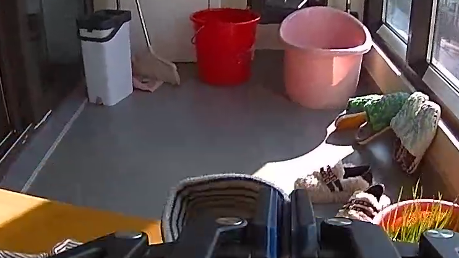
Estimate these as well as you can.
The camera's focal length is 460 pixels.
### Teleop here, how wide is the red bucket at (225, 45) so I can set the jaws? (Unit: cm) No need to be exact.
29 centimetres

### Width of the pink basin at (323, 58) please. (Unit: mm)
361 millimetres

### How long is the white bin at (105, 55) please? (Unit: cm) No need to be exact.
43 centimetres

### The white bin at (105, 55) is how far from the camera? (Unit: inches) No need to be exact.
73 inches

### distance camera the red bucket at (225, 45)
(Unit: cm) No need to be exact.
215 centimetres

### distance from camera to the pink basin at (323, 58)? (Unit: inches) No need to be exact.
75 inches

